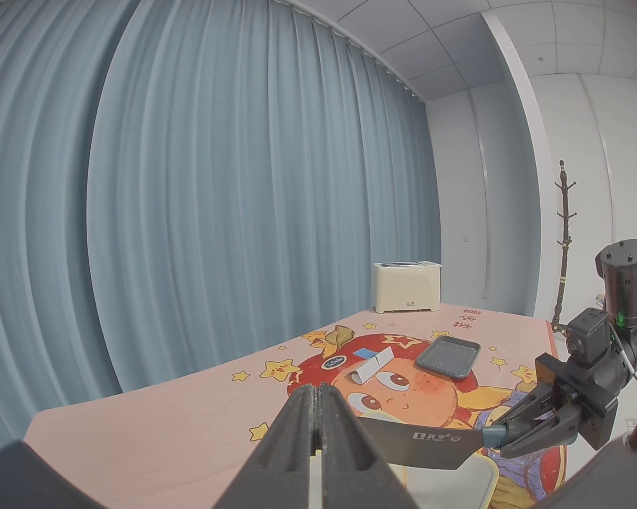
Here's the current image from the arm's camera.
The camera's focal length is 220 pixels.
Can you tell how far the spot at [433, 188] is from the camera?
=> 2.48 m
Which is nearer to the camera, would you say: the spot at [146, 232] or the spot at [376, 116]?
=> The spot at [146, 232]
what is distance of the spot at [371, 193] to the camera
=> 1.60 m
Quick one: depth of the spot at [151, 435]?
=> 0.19 m
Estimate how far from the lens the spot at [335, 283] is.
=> 1.36 m
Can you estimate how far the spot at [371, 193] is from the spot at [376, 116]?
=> 0.74 m
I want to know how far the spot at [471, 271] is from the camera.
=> 2.36 m
